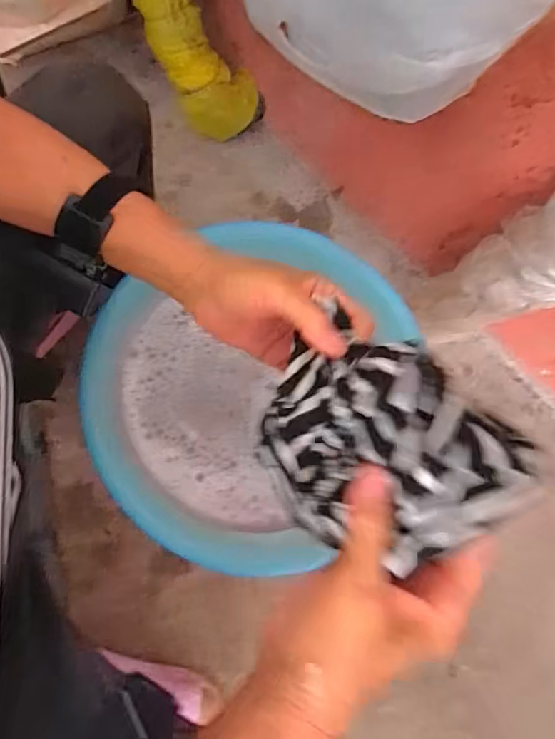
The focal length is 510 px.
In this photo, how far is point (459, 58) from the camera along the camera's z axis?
0.499m

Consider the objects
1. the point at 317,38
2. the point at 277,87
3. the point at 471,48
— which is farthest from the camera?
the point at 277,87

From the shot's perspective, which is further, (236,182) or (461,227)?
(236,182)

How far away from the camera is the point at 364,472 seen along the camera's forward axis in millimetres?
279

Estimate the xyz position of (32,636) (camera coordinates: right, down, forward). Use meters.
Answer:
(-0.191, 0.197, 0.406)

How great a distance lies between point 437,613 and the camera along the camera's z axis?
0.274 metres

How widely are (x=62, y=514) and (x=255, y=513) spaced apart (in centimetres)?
37.0

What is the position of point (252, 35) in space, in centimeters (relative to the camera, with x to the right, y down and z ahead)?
(-4.7, -57.7, 79.7)

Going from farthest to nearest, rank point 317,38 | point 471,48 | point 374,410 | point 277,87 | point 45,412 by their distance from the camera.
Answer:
point 277,87, point 45,412, point 317,38, point 471,48, point 374,410

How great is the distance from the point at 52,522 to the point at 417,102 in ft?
2.418

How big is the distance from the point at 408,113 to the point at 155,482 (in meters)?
0.504

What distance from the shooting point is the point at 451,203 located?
2.509ft

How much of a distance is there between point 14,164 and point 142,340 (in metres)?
0.265

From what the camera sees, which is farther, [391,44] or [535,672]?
[535,672]

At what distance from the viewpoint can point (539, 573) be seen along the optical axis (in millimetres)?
854

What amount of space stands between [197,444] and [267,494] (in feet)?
0.285

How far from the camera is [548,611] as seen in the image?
33.34 inches

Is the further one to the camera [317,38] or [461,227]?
[461,227]

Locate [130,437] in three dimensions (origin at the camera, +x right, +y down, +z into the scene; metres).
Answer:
(-0.158, 0.064, 0.532)

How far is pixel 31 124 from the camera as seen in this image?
31.3 cm

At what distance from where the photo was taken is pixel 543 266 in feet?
1.944

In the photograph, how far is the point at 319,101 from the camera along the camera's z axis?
2.782ft

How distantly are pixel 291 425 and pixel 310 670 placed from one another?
112mm
